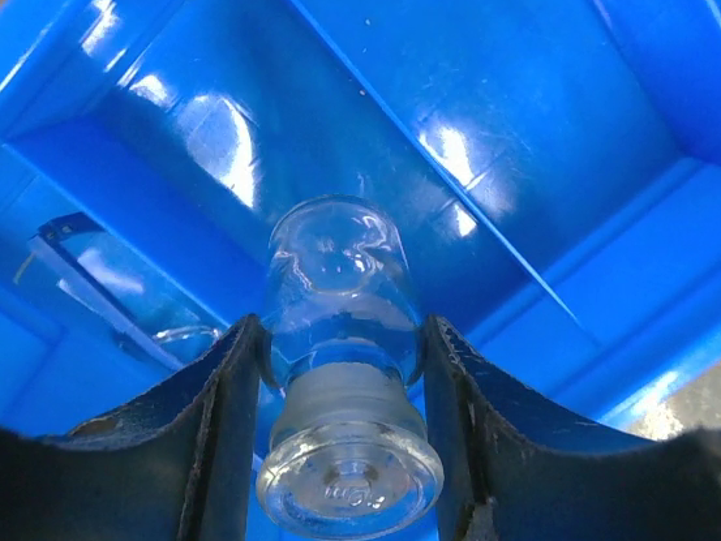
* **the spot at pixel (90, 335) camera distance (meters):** 0.216
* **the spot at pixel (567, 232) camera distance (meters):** 0.219
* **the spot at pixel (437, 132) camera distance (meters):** 0.198
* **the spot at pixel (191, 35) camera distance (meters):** 0.176
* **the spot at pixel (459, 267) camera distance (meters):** 0.224
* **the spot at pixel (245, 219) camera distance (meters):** 0.206
